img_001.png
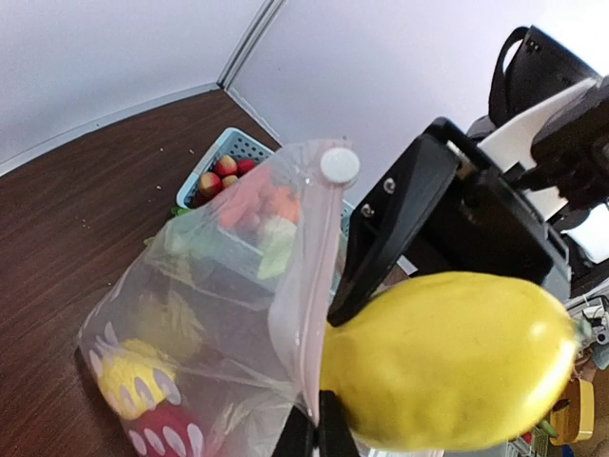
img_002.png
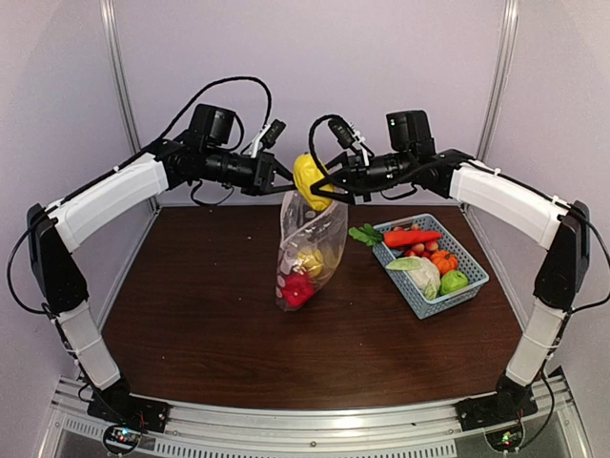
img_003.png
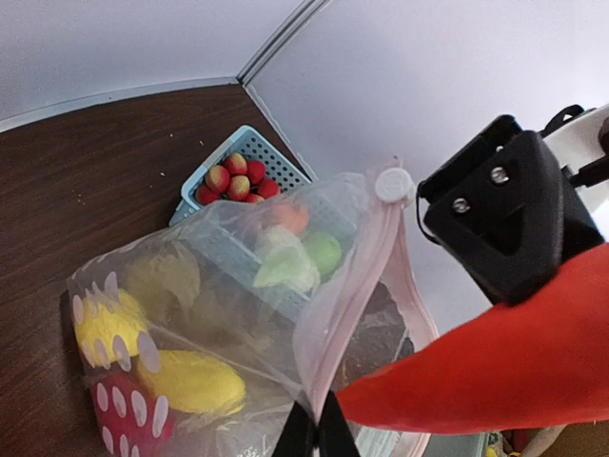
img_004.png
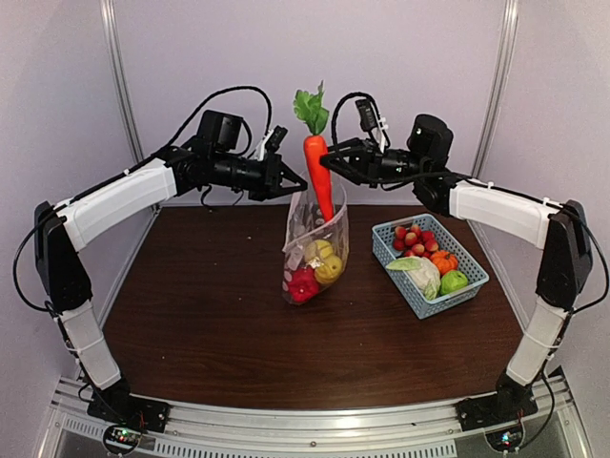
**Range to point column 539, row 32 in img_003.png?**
41.4 centimeters

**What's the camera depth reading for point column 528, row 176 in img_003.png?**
9.1 centimeters

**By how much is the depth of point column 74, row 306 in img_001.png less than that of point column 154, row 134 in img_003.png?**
15.3 centimeters

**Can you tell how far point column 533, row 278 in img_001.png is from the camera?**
12.3 centimeters

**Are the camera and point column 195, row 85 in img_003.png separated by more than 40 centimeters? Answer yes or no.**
yes

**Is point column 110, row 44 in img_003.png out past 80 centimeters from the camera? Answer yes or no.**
no

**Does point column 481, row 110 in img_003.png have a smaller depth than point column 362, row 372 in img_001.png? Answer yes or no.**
no

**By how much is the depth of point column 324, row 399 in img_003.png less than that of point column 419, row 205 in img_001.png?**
3.2 centimeters

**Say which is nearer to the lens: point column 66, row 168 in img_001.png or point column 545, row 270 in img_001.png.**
point column 545, row 270 in img_001.png

